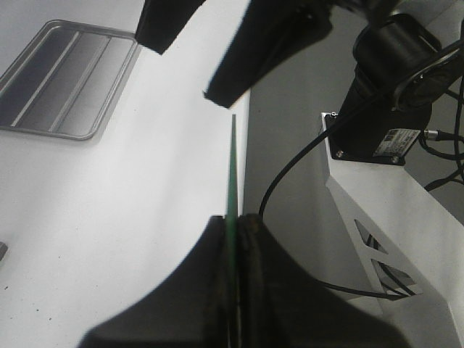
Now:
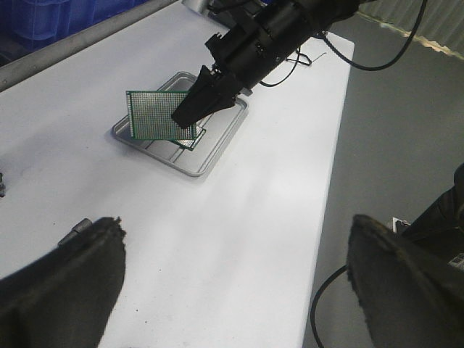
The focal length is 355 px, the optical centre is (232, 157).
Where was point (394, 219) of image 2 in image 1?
[323, 114]
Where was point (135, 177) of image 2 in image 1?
[12, 162]
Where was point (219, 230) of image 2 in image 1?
[124, 191]
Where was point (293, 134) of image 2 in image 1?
[200, 55]
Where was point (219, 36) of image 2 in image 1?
out of view
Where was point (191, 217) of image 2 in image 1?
[89, 187]
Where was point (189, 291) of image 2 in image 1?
[96, 269]
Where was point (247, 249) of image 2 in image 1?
[160, 200]
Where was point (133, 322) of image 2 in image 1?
[33, 324]
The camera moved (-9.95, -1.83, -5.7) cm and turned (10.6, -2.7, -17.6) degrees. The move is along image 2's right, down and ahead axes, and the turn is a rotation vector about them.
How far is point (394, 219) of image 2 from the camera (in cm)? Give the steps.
In image 1: (323, 114)
Lens distortion: small
With the camera's turn undone = (323, 114) rotated by (-10.6, 2.7, 17.6) degrees = (340, 211)
Shift in x = 340 − 394 = -54 px
Pixels from centre = 340 − 232 = 108 px
Depth = (focal length × move right − pixels from centre × move ahead) / shift = (355 × (-9.95) − 108 × (-5.7)) / (-54) = (-3532.25 − (-615.6)) / (-54) = -2916.65 / (-54) = 54.0 cm
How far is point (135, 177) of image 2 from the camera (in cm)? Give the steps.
In image 1: (12, 162)
Lens distortion: small
With the camera's turn undone = (12, 162) rotated by (-10.6, 2.7, 17.6) degrees = (32, 163)
Shift in x = 32 − 135 = -103 px
Pixels from centre = 32 − 232 = -200 px
Depth = (focal length × move right − pixels from centre × move ahead) / shift = (355 × (-9.95) − (-200) × (-5.7)) / (-103) = (-3532.25 − 1140) / (-103) = -4672.25 / (-103) = 45.4 cm
